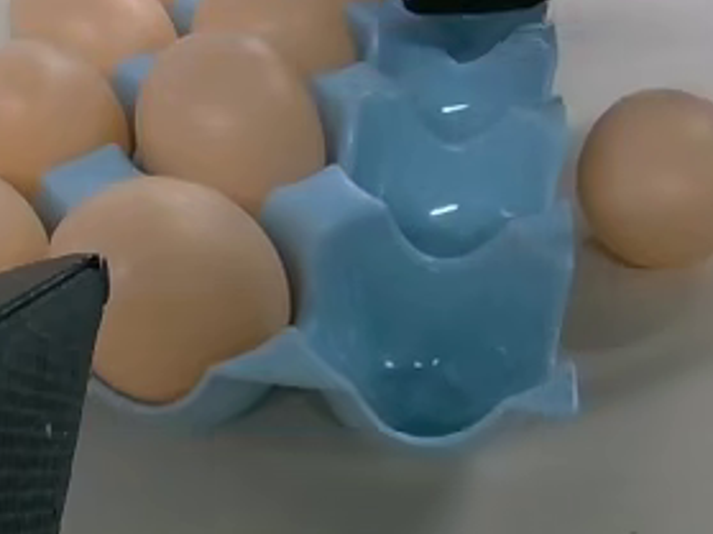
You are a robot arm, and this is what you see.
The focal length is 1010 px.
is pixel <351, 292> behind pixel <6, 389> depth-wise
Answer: Yes.
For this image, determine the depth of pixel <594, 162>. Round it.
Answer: Estimated at 24 cm.
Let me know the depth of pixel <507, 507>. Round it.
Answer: Maybe 19 cm.
